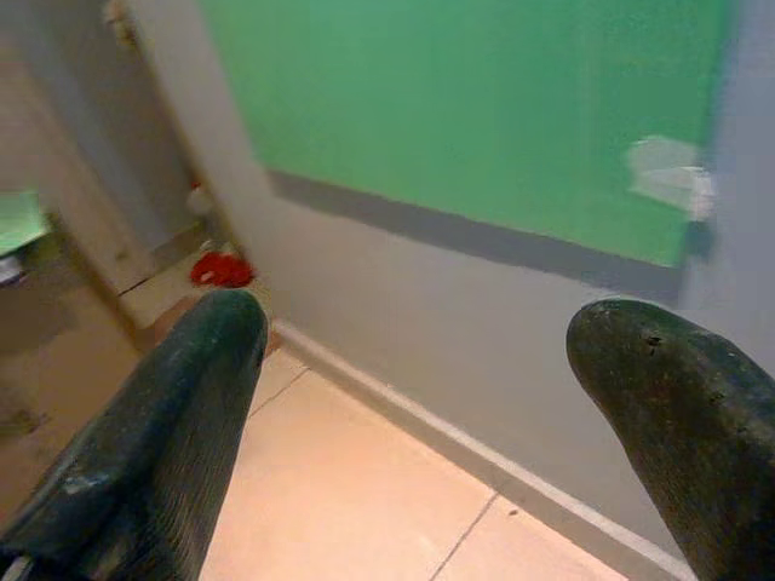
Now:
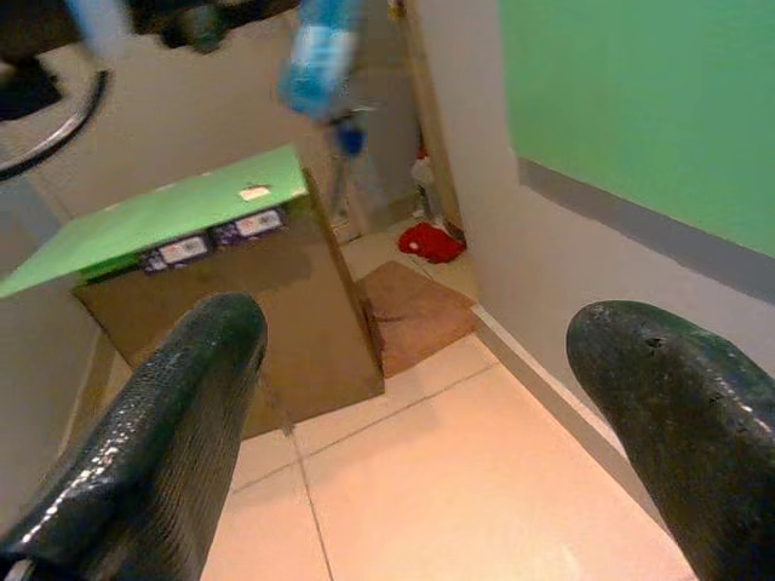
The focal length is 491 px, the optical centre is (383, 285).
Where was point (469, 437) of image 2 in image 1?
[291, 448]
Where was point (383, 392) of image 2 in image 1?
hidden
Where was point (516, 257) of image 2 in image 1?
[293, 261]
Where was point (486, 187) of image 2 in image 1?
[249, 200]
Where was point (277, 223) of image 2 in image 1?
[14, 274]
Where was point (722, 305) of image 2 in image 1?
[445, 259]
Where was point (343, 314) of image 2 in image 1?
[127, 359]
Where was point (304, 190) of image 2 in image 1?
[43, 233]
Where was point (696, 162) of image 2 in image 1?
[390, 141]
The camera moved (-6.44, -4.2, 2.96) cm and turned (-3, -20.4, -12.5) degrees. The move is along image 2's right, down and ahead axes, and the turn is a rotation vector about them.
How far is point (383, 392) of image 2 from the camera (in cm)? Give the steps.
In image 1: hidden, so can't triangulate
Estimated depth ≈ 116.1 cm
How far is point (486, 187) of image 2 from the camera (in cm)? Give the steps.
In image 1: (249, 200)
Lens distortion: small
Corrected for the turn = (249, 200) rotated by (3, 20.4, 12.5) degrees = (449, 168)
Parallax in x = 449 - 486 = -37 px
Pixels from centre = 449 - 383 = 66 px
Depth = (focal length · move right - pixels from centre · move ahead) / parallax = (491 · (-6.44) - 66 · 2.96) / (-37) = (-3162.04 - 195.36) / (-37) = -3357.4 / (-37) = 90.7 cm
